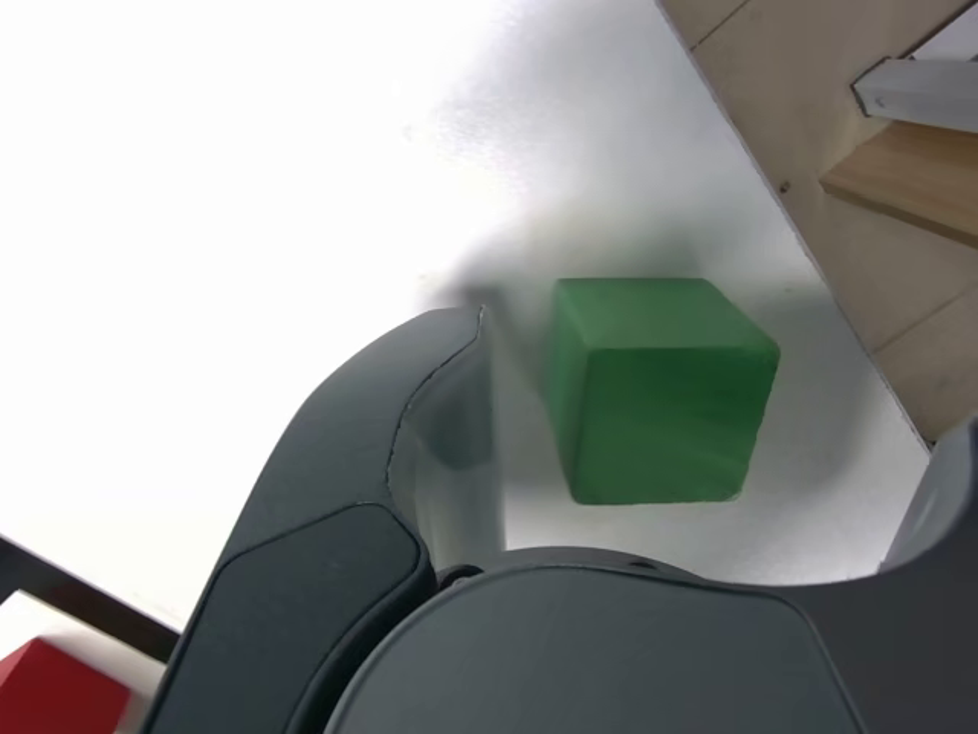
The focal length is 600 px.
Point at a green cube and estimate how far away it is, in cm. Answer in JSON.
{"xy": [662, 389], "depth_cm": 12.0}
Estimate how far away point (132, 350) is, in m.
0.154
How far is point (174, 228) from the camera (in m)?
0.140
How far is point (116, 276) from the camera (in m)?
0.144
